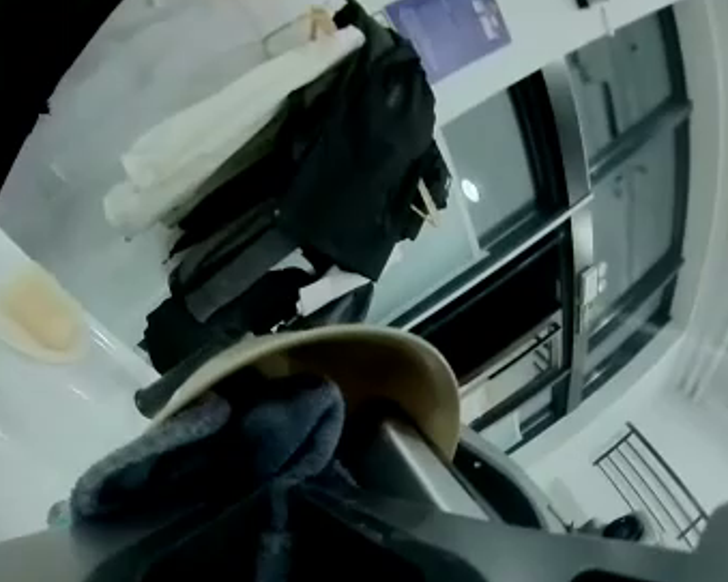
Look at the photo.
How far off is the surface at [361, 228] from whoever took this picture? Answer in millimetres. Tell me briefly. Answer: From where the picture was taken, the surface at [361, 228] is about 744 mm away.
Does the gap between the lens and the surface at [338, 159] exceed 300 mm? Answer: Yes.
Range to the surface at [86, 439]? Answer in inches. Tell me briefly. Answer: From where the picture was taken, the surface at [86, 439] is about 8.8 in away.
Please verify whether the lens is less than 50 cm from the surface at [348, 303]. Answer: No.
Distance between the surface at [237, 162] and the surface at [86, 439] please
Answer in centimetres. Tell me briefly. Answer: Straight-line distance, the surface at [237, 162] to the surface at [86, 439]: 81.2 cm.
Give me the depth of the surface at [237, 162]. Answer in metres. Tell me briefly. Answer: Relative to the camera, the surface at [237, 162] sits at a depth of 0.842 m.
